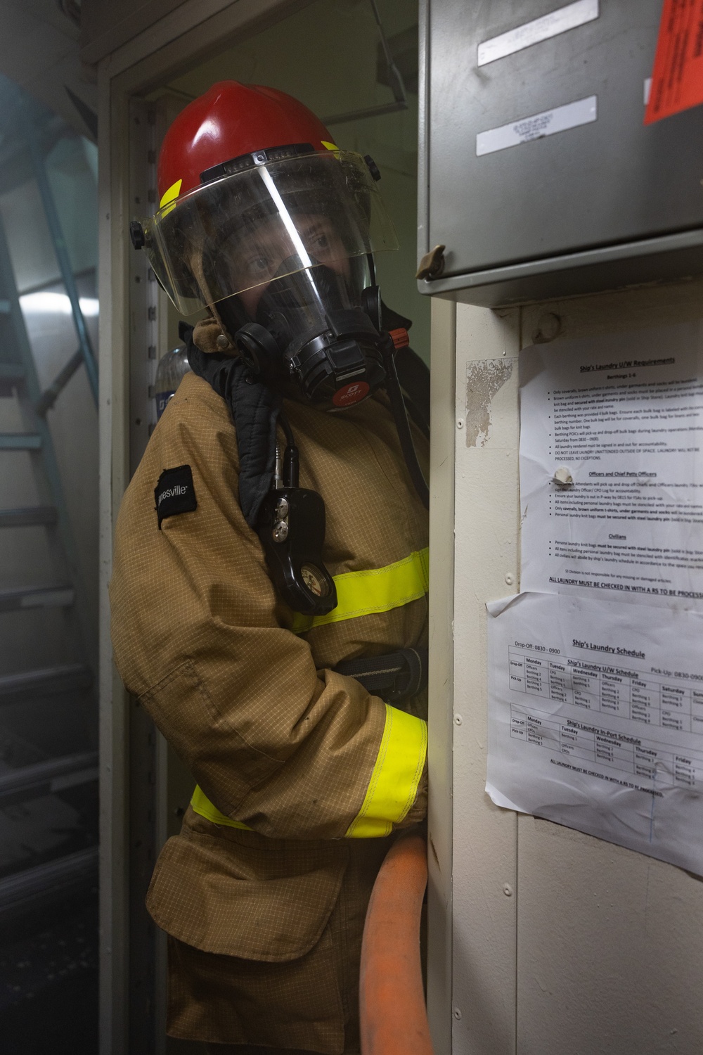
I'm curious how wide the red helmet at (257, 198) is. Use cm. Roughly 27.4 cm
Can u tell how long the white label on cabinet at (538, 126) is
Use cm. Roughly 9.1 cm
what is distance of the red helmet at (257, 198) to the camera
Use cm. Roughly 90.1 cm
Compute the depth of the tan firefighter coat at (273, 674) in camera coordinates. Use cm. Roughly 84.1 cm
